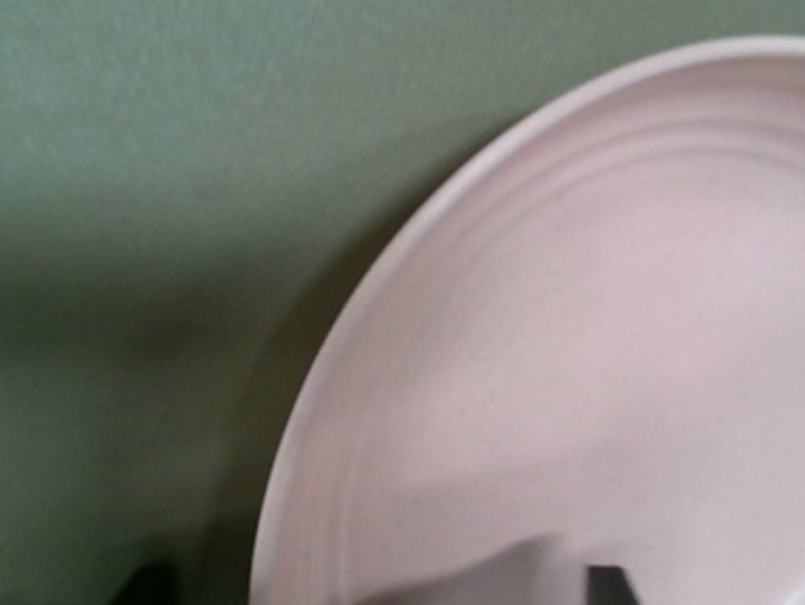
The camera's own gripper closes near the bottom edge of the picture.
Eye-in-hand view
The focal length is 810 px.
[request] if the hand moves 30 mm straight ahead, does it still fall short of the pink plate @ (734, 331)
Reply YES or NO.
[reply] NO
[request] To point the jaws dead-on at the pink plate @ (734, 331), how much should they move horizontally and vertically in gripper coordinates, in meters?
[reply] 0.075 m right, then 0.052 m up
